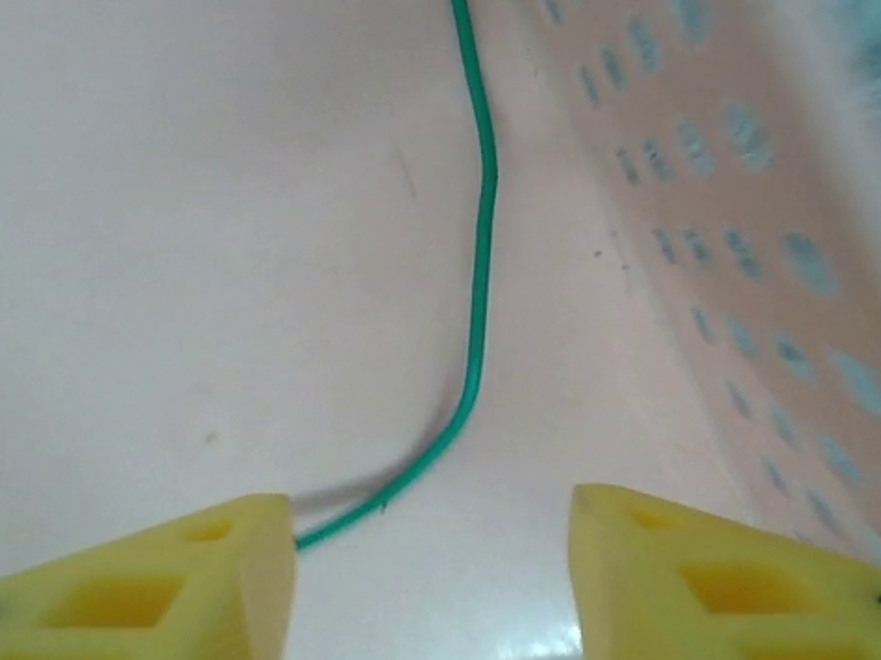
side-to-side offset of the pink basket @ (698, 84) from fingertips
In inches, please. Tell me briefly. Approximately 1.2 inches to the right.
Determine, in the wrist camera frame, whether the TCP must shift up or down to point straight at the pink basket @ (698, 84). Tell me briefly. Up from the camera's view.
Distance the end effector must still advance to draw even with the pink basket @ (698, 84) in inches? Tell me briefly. 0.5 inches in the pointing direction.
